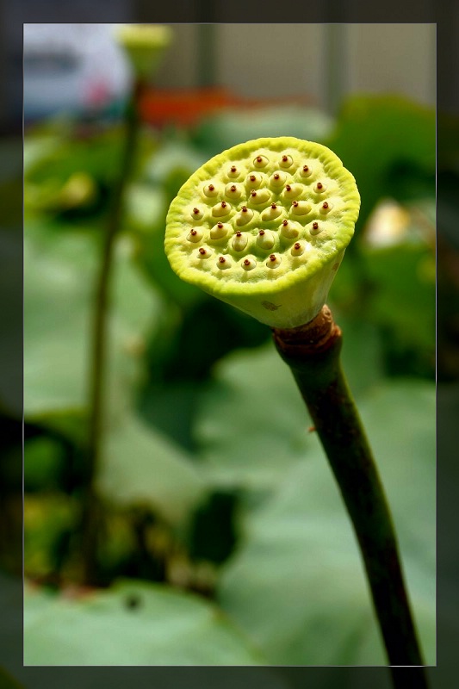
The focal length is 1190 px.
nearer the camera, the thorny green stem at pixel column 102, row 338 or the lotus seed pod at pixel column 266, row 228: The lotus seed pod.
the brown node on stem at pixel column 308, row 336 distance from viewpoint: 48.2cm.
closest between the surface at column 350, row 139 and the surface at column 260, row 155: The surface at column 260, row 155.
measured depth of the surface at column 394, row 574: 53.5cm.
